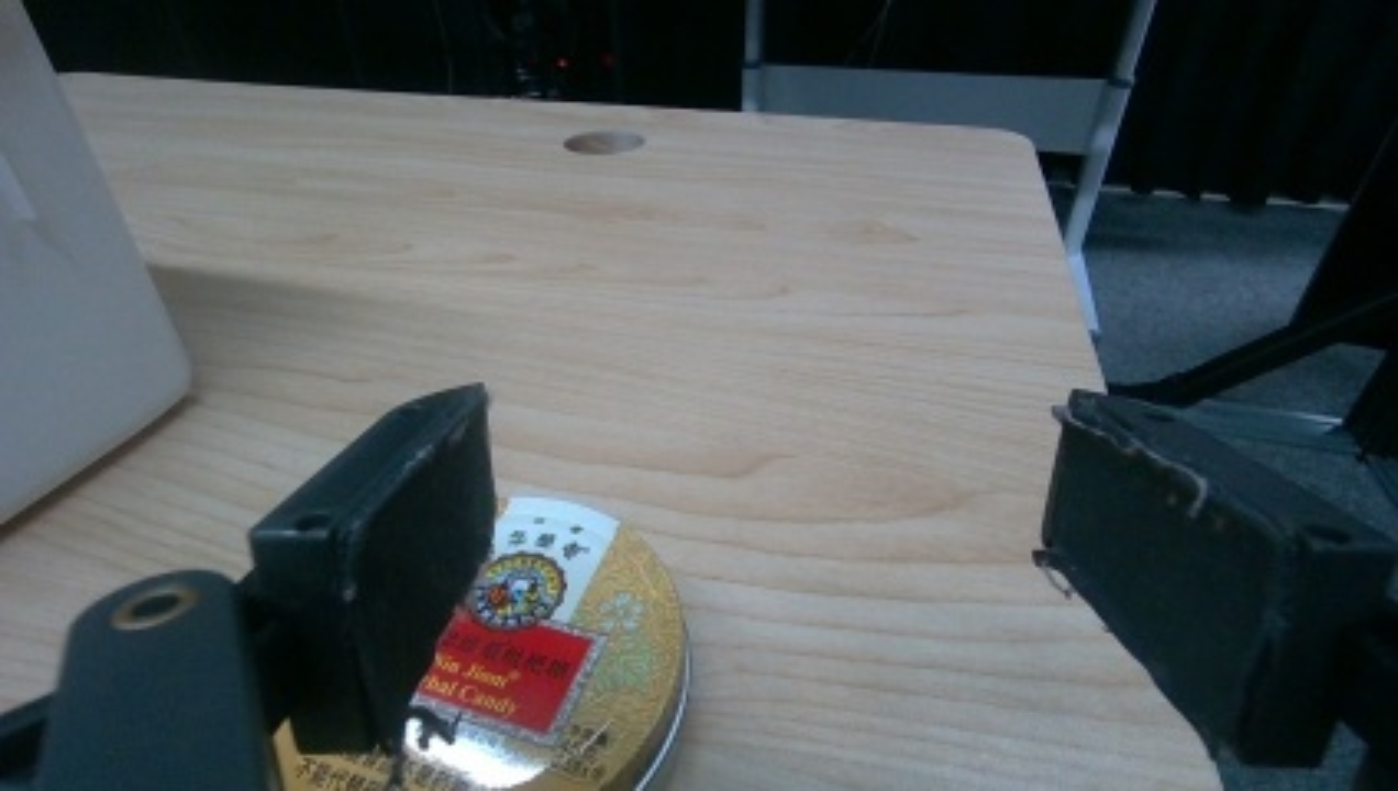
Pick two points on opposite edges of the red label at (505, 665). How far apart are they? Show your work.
Actual span ≈ 1.5 cm
Edge pixels: (488, 717), (517, 630)
Span in pixels = sqrt((517 - 488)^2 + (717 - 630)^2) = 92 px
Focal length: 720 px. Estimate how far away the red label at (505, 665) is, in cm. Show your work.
Distance = focal length * actual span / span in pixels = 720 * 1.5 / 92 = 11.7 cm
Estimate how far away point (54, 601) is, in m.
0.161
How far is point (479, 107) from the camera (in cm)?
49.3
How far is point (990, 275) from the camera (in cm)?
27.9
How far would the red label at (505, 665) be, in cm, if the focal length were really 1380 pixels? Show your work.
Distance = focal length * actual span / span in pixels = 1380 * 1.5 / 92 = 22.5 cm
